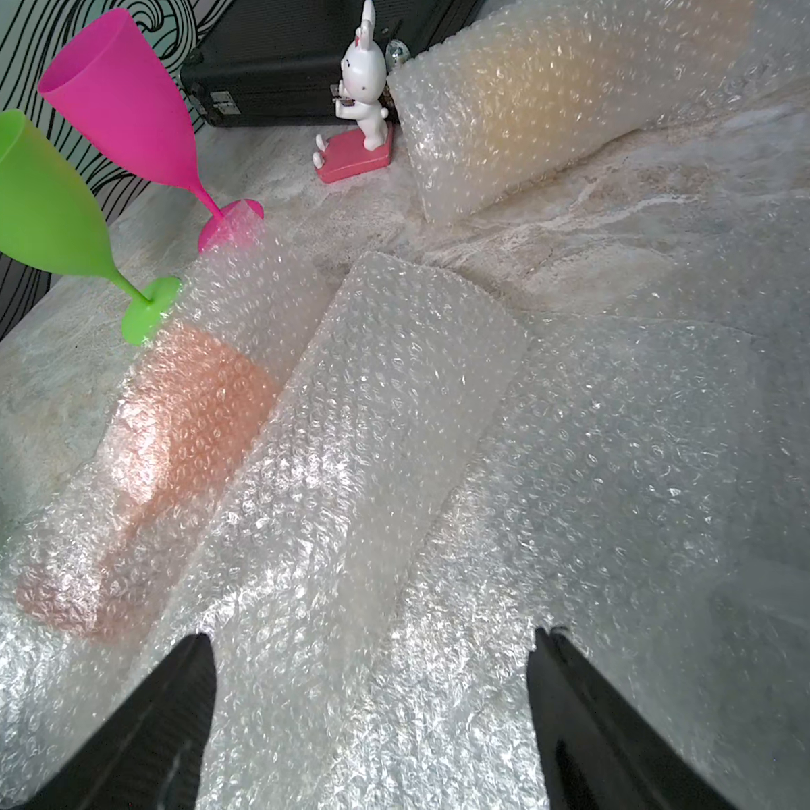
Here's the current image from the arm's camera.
Can you confirm the bubble wrap sleeve at x=558, y=74 lies to the right of the end effector?
yes
Along the approach direction, how far must the gripper still advance to reach the bubble wrap sleeve at x=558, y=74? Round it. Reply in plain English.
That'd be 0.28 meters.
Vertically, in the tool's frame, how far is it from the tool tip's line to the bubble wrap sleeve at x=558, y=74? Round it. Reply in plain English.
Moving 0.13 meters up aligns it.
